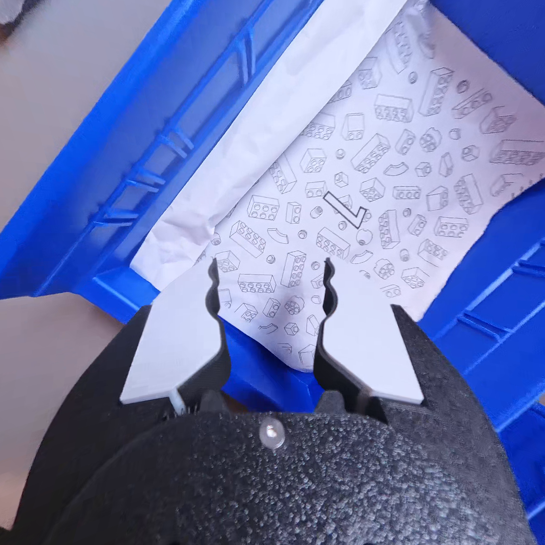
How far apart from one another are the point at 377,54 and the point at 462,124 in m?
0.079

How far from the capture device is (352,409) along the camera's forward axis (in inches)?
2.68

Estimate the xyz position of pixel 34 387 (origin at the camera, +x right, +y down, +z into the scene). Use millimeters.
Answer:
(-202, 98, 194)

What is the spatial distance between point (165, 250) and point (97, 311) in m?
0.087

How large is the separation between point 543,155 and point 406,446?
23.2 centimetres

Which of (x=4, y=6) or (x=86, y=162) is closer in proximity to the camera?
(x=86, y=162)

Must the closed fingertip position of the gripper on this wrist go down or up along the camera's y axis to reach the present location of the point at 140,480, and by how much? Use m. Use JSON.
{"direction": "down", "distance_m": 0.047}

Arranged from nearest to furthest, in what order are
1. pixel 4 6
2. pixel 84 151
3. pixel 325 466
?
pixel 325 466
pixel 84 151
pixel 4 6

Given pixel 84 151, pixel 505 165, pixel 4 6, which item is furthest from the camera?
pixel 505 165

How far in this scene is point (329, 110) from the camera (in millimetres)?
162

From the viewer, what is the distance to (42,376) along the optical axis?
0.632 feet

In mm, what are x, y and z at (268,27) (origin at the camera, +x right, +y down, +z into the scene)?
(-2, -104, 97)

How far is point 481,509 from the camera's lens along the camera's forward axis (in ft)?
0.139

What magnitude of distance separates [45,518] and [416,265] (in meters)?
0.219

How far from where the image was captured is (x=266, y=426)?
0.169ft

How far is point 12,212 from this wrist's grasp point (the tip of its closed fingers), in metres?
0.188

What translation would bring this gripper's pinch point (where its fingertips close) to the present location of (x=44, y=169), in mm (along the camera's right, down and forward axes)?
(-157, -63, 13)

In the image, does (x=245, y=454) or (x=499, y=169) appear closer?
(x=245, y=454)

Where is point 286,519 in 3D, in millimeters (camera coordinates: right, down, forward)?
(2, 42, 39)

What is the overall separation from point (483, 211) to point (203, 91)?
0.214m

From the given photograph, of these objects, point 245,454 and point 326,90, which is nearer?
point 245,454

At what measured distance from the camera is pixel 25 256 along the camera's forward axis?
0.261ft

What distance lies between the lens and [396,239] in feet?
0.608

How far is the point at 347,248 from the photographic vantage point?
18.6cm

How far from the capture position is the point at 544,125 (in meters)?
0.154

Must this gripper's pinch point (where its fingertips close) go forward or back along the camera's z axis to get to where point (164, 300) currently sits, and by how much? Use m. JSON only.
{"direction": "back", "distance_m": 0.052}

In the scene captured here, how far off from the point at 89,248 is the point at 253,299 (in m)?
0.113
